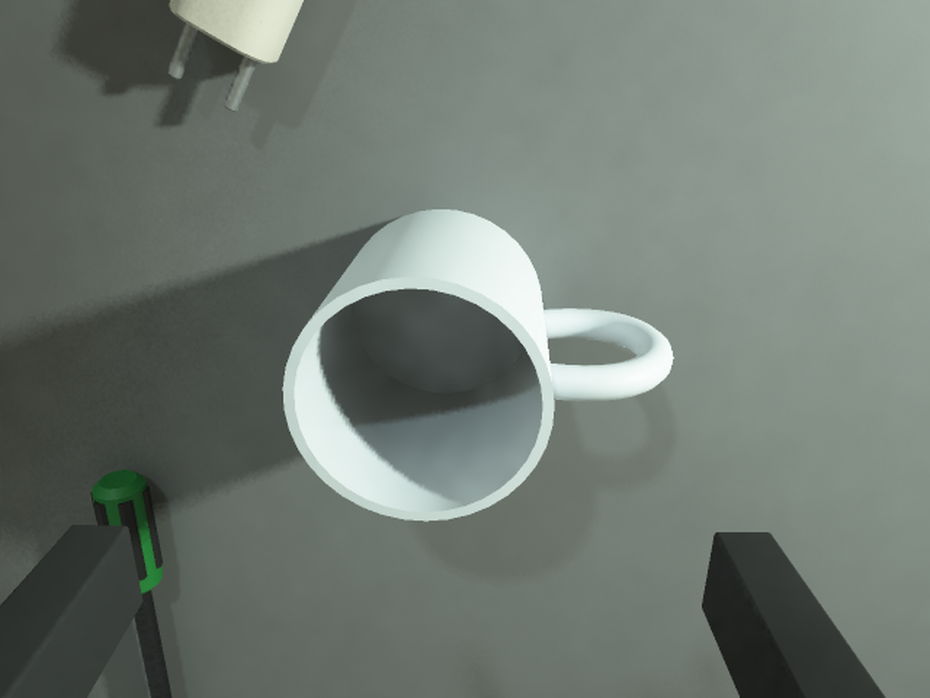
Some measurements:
<question>Which way to the screwdriver from the tool tip, left or right? Tell me briefly.</question>
<answer>That's left.</answer>
<question>State the distance between the gripper fingertips and the mug. Tell me briefly.</question>
<answer>It's 166mm.</answer>
<question>gripper to point 19,5 move?? left right up down fwd back
Tell me briefly.</question>
<answer>It needs 136mm to the left, 82mm up and 172mm forward.</answer>
<question>Tell me whether point 157,492 sits left of the fingers. Reply YES or NO.</question>
<answer>YES</answer>
<question>Is point 10,99 within a radius of 300mm around the gripper fingertips? Reply YES or NO.</question>
<answer>YES</answer>
